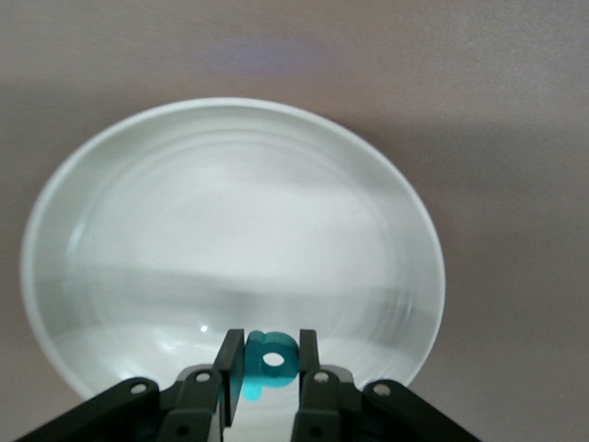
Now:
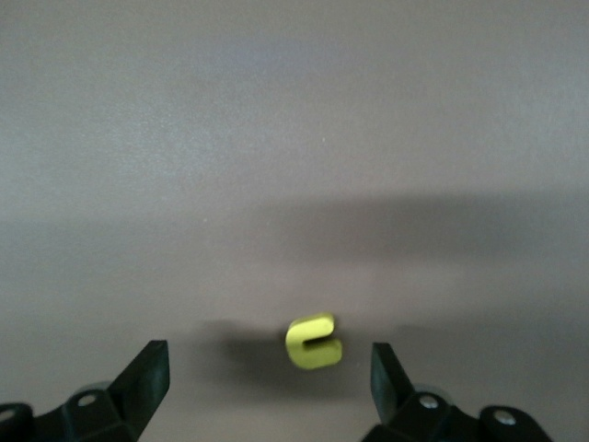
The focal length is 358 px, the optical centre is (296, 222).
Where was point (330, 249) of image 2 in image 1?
out of view
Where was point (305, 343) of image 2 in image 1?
out of view
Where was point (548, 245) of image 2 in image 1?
out of view
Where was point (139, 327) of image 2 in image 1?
out of view
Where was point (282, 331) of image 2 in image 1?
out of view
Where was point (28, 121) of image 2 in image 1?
out of view
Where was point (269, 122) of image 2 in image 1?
out of view
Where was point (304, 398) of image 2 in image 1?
out of view
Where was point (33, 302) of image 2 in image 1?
out of view
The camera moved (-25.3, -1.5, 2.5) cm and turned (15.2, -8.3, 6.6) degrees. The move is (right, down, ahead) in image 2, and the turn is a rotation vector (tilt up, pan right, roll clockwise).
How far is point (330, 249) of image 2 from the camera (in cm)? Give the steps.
Match in image 1: out of view, so can't triangulate
Depth by eye ≈ 16.7 cm
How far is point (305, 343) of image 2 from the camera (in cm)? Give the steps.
Match in image 1: out of view, so can't triangulate
Depth by eye ≈ 17.0 cm
